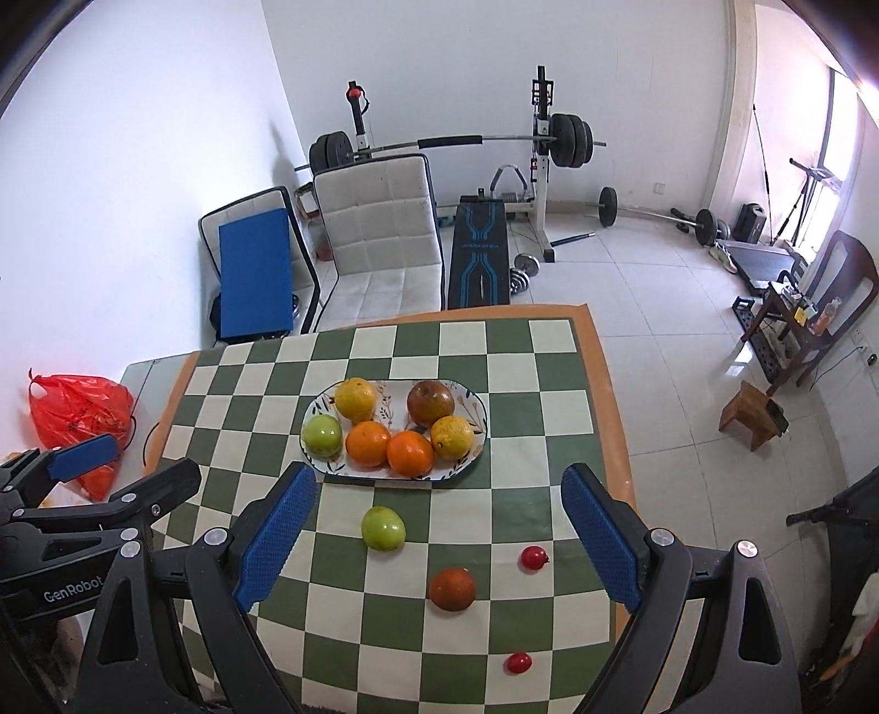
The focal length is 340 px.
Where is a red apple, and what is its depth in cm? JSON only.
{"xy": [432, 402], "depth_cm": 45.2}
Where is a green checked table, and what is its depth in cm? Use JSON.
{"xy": [516, 351], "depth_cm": 56.1}
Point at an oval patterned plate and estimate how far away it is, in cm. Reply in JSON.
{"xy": [472, 456], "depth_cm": 43.9}
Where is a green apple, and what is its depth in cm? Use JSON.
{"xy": [383, 528], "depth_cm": 37.5}
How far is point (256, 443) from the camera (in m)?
0.515
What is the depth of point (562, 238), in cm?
198.1
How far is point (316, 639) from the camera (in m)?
0.327
